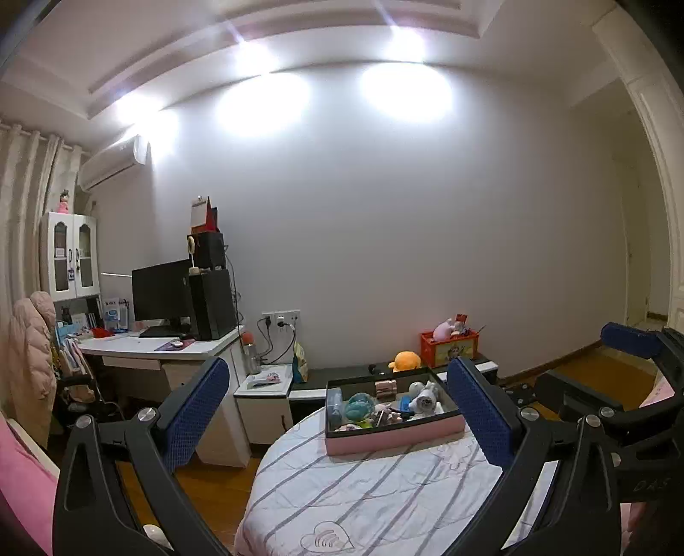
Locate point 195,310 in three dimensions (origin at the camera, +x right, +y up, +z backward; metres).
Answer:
(-0.747, -0.153, -1.250)

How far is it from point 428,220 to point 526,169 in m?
1.013

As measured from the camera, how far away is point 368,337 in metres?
1.597

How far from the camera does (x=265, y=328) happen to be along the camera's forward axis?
1.587 meters

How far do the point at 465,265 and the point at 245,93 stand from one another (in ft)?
6.495

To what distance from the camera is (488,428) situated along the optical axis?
70mm

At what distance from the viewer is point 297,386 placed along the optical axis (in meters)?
1.373

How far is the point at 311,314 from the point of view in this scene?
1.591 m

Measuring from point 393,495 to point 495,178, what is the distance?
75.74 inches

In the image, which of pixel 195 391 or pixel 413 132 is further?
pixel 413 132

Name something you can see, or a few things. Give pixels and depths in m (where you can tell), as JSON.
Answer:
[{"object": "pink coat", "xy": [32, 342]}, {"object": "striped white cloth", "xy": [372, 492], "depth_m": 0.312}]

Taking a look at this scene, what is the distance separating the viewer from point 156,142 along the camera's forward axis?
1.535m

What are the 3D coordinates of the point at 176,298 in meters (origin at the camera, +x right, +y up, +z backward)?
(-0.992, -0.103, -1.420)

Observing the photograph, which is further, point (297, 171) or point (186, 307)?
point (297, 171)

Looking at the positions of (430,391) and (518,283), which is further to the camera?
(518,283)

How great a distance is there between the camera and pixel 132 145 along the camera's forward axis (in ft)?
4.505

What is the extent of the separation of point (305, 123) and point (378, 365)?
162.6 cm

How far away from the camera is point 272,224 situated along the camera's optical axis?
61.33 inches
